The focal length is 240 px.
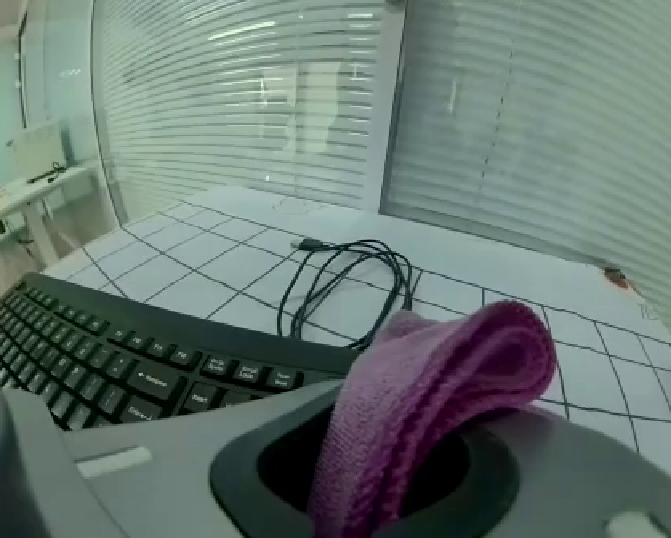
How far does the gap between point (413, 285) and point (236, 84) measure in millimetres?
516

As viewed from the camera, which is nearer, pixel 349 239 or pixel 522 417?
pixel 522 417

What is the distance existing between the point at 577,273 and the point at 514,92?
28.9 cm

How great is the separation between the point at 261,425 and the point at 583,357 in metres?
0.257

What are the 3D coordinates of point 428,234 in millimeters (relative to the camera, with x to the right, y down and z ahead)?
(135, -51, 334)

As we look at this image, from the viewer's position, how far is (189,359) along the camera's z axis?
13.0cm

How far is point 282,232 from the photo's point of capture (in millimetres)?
322

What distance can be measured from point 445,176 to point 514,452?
0.394 metres

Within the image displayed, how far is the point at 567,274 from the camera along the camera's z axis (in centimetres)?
25.5

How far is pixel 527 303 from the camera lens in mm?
208

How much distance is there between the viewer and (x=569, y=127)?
22.6 centimetres

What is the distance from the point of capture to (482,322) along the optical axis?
2.71 inches

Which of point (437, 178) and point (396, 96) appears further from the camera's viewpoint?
point (437, 178)

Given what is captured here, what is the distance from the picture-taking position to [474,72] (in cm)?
25.4

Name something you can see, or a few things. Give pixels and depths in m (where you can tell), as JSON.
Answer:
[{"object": "keyboard", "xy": [112, 354]}, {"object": "cloth", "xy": [415, 385], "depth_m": 0.062}]

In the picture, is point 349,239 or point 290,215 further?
point 290,215

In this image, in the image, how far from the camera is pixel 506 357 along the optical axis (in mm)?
73

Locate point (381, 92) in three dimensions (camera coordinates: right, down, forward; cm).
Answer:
(6.3, -26.6, 30.8)
